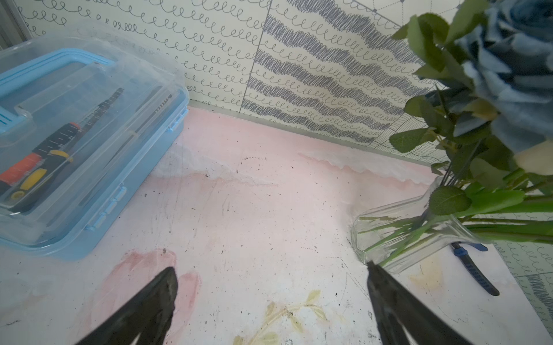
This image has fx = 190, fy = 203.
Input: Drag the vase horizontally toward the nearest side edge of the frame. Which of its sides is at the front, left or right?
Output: right
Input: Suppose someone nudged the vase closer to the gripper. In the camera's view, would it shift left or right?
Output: left
